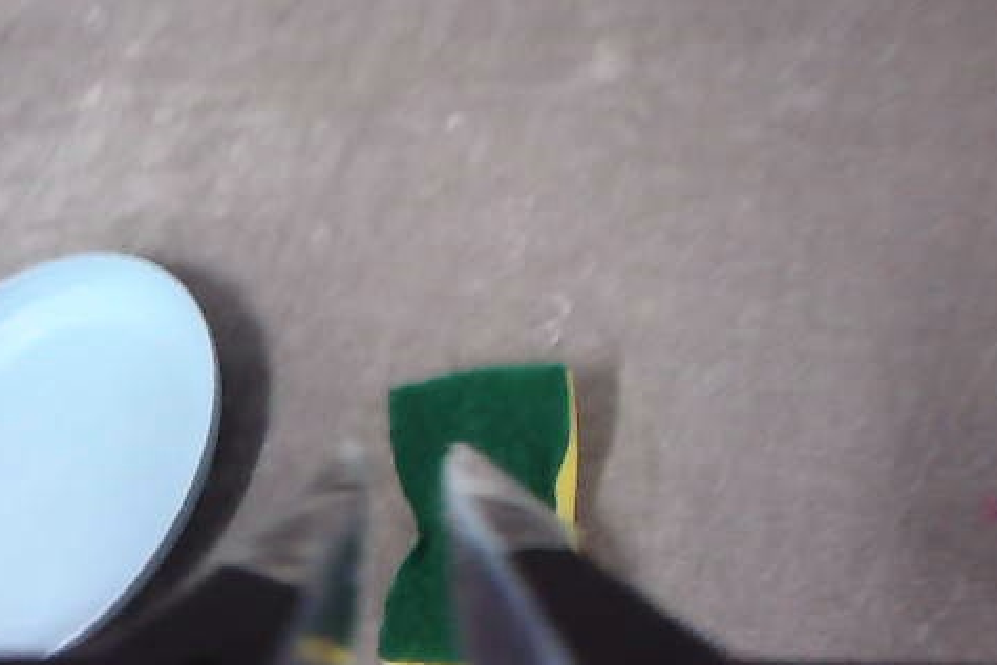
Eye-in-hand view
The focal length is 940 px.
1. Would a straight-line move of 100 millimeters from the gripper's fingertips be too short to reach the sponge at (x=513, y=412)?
Yes
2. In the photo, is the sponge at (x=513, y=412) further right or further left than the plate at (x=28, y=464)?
Right
